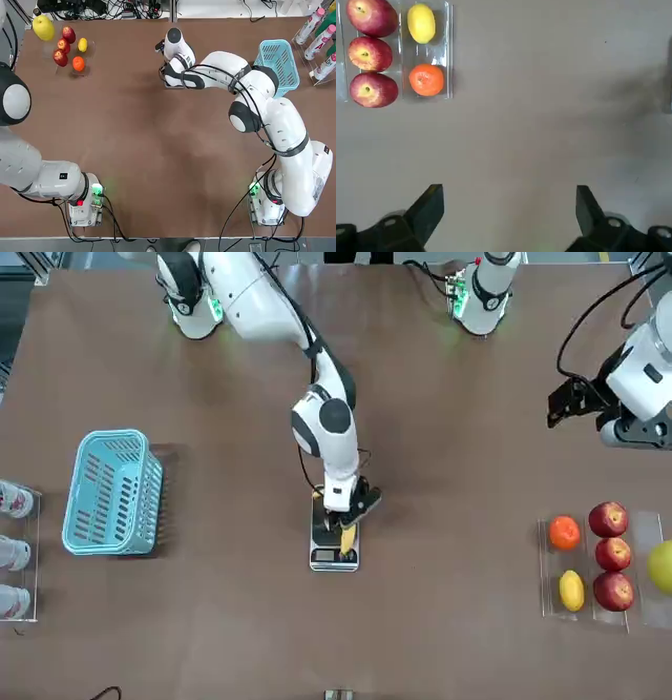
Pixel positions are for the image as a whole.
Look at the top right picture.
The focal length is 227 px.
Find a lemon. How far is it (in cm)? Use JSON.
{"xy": [421, 22], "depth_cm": 47.5}
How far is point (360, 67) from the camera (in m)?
0.439
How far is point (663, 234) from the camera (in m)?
0.088
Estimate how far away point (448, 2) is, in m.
0.535
